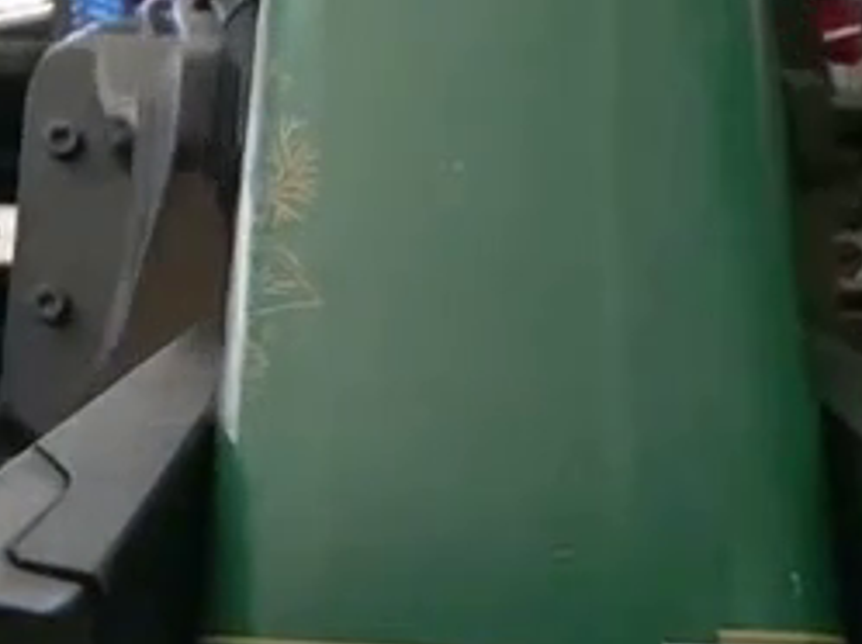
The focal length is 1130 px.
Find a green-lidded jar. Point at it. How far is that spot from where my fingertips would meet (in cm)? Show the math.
Where the fingertips would meet: at (494, 373), depth ≈ 11.0 cm
Green-lidded jar: at (524, 524), depth ≈ 7.8 cm
Forward = object depth − fingertip depth = 7.8 − 11.0 = -3.2 cm
Right of the fingertips ≈ -0.1 cm
Down from the fingertips ≈ 0.5 cm
Distance = √(forward² + right² + down²) = √((-3.2)² + (-0.1)² + 0.5²) = 3.2 cm
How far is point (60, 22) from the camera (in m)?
1.052
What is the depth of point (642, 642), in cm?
7.5
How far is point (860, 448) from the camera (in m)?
0.080
